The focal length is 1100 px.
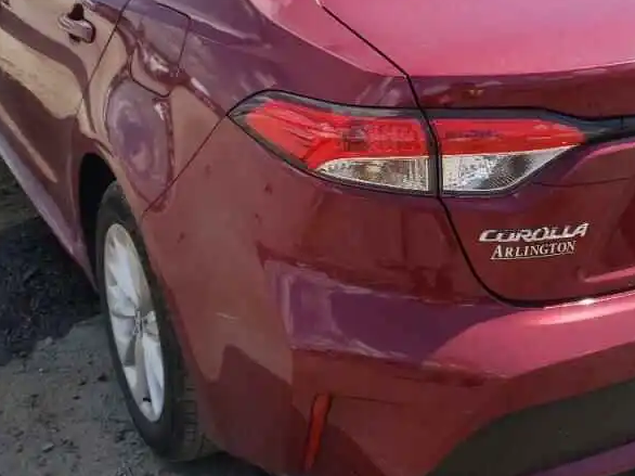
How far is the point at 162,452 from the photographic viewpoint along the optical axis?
116 inches

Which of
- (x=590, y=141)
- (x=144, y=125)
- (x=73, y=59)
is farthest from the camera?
(x=73, y=59)

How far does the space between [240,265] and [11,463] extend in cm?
122

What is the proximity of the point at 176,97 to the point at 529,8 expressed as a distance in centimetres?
81

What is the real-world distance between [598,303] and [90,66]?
155 centimetres

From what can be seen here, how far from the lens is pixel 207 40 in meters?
2.33

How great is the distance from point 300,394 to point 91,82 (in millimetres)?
1191

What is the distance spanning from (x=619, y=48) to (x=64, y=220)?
6.56ft

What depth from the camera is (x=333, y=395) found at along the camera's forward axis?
6.98 feet

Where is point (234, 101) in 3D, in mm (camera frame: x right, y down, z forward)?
(-164, -273, 2207)

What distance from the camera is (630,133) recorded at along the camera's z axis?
6.50 ft

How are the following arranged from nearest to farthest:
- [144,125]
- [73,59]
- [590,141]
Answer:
[590,141], [144,125], [73,59]

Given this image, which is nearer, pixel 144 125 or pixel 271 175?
pixel 271 175

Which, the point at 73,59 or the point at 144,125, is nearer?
the point at 144,125

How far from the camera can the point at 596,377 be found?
6.72 feet

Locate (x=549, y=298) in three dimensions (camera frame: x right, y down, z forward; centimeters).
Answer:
(43, 11, 204)

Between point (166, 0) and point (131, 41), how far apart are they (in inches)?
7.5

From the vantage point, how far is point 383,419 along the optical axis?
212 centimetres

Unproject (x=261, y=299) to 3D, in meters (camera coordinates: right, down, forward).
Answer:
(-0.11, 0.12, 2.18)

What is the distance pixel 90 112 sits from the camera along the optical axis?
9.71 ft

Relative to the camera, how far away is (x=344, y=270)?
205 centimetres

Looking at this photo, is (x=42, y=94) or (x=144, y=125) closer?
(x=144, y=125)

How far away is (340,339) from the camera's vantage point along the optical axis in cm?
207
